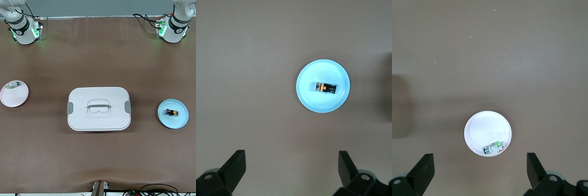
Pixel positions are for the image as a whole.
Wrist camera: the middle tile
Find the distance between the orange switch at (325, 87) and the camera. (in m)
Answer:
Looks like 0.524 meters.
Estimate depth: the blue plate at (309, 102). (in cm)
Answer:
Approximately 57.3 centimeters.
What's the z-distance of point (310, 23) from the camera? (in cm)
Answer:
Maybe 52.8 centimeters.
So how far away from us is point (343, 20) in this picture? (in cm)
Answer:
Roughly 52.0 centimeters.
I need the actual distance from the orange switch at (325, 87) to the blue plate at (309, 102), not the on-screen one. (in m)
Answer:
roughly 0.088 meters
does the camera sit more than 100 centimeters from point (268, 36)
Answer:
No
